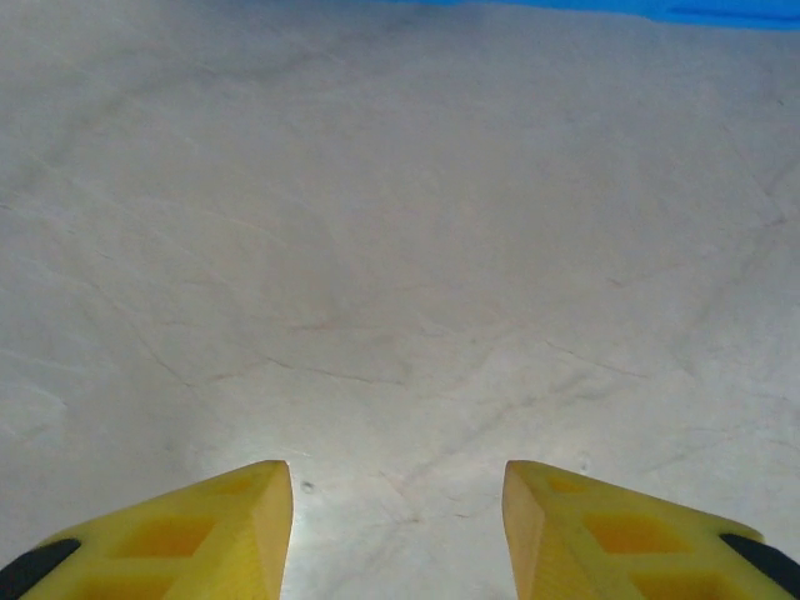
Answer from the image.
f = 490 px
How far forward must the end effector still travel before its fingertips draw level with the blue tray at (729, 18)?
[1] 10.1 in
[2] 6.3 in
[2]
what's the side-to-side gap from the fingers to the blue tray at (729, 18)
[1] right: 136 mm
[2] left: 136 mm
[1]
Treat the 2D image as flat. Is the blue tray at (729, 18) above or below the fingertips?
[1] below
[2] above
[2]
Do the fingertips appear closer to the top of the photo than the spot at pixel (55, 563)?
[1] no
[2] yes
[2]
